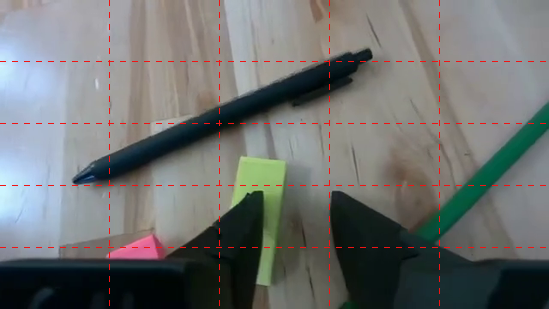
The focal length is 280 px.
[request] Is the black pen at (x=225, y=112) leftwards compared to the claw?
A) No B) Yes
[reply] B
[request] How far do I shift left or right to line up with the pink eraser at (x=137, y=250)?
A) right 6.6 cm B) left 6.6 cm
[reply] B
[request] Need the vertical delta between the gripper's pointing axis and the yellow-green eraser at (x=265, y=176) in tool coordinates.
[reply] Up 1.0 cm.
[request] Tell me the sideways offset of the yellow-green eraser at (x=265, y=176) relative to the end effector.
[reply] Left 1.5 cm.
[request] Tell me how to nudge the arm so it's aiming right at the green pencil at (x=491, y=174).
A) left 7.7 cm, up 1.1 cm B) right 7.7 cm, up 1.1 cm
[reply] B
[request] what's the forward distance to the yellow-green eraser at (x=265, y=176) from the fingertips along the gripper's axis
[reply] 0.6 cm.
